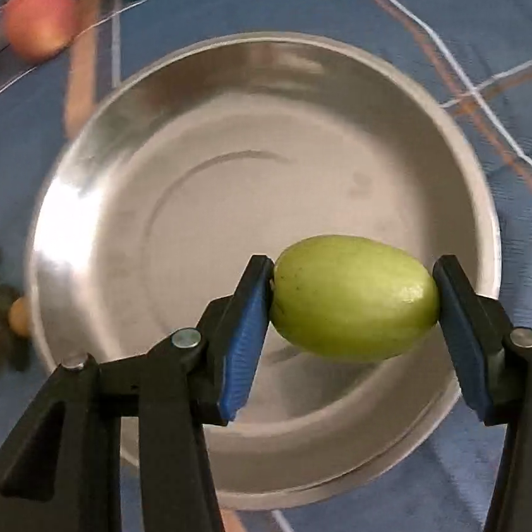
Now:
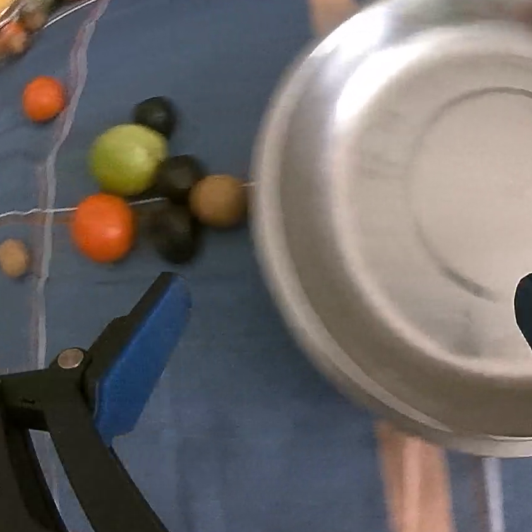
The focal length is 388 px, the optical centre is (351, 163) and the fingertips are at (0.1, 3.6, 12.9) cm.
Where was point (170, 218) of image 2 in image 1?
[5, 337]
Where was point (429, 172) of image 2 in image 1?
[158, 260]
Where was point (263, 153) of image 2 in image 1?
[28, 282]
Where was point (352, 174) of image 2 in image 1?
[99, 279]
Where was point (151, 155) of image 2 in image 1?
out of view
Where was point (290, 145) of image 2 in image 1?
[44, 270]
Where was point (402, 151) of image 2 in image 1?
[137, 245]
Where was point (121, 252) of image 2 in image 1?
out of view
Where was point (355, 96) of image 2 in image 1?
[92, 208]
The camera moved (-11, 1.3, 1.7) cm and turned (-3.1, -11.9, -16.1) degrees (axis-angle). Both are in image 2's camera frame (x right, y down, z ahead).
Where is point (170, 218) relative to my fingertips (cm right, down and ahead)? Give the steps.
Same point in image 1: (5, 337)
Lens distortion: too large to triangulate
Depth by eye ≈ 17.0 cm
Right of the camera ≈ -8.6 cm
Down from the camera ≈ 2.6 cm
From the fingertips = (right, down, depth) - fingertips = (-8.6, 2.6, 17.0) - (0.1, 3.6, 12.9) = (-8.7, -1.0, 4.1) cm
If I closed now, would that point be between the fingertips? no
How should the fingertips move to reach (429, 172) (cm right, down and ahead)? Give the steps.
Same point in image 1: (158, 260)
Lens distortion: too large to triangulate
Depth by eye ≈ 18.7 cm
Right of the camera = (x - centre x) · depth / focal length = (429 - 351) · 18.7 / 388 = 3.8 cm
Down from the camera = (y - centre y) · depth / focal length = (172 - 163) · 18.7 / 388 = 0.4 cm
From the fingertips = (right, down, depth) - fingertips = (3.8, 0.4, 18.7) - (0.1, 3.6, 12.9) = (3.7, -3.2, 5.8) cm
If I closed now, would that point be between the fingertips? no
